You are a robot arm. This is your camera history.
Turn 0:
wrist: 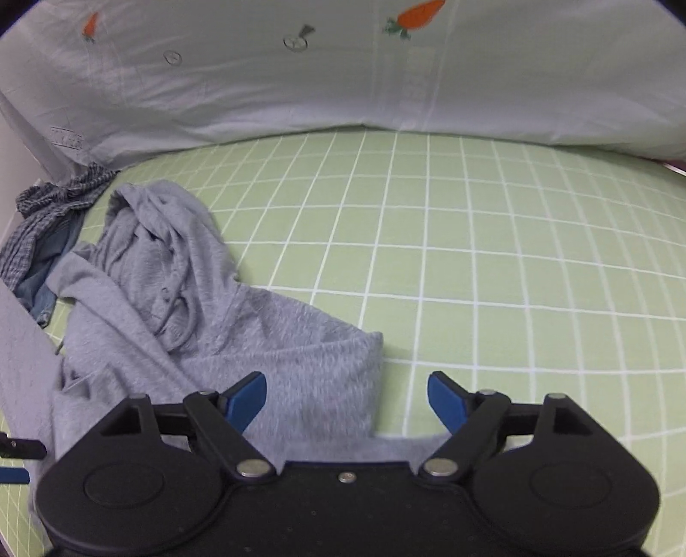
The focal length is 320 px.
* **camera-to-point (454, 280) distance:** 213 mm
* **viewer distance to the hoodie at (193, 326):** 212 mm
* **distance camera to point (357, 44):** 262 mm
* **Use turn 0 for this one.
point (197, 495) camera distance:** 44 mm
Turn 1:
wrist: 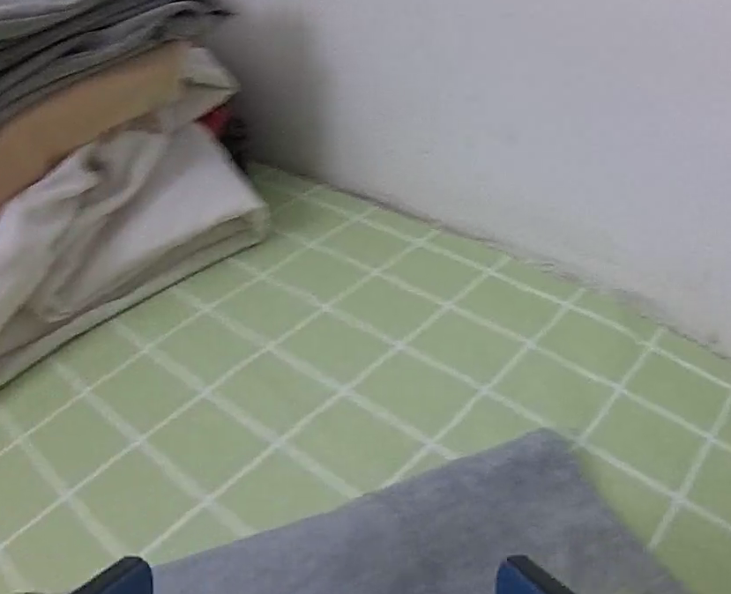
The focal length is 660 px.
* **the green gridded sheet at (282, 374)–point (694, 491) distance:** 173 mm
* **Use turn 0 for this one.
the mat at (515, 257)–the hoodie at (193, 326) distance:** 244 mm
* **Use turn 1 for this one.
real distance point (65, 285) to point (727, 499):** 306 mm
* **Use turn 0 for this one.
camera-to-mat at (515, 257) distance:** 217 mm
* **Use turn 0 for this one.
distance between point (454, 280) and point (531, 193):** 136 mm
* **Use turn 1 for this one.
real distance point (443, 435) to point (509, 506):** 41 mm
